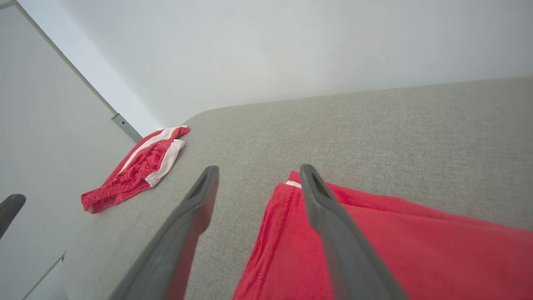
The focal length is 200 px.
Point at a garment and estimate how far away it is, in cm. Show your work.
Position in the image: (147, 163)
Edges: (93, 213), (187, 126)
Size in pixels = sqrt((187 - 93)**2 + (213 - 126)**2) = 128 px
True size ~ 27.2 cm
Distance from the camera = focal length * true size / size in pixels = 200 * 27.2 / 128 = 42.5 cm
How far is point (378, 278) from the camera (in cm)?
5.5
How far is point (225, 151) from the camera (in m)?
0.35
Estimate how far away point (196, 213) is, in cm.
8.0
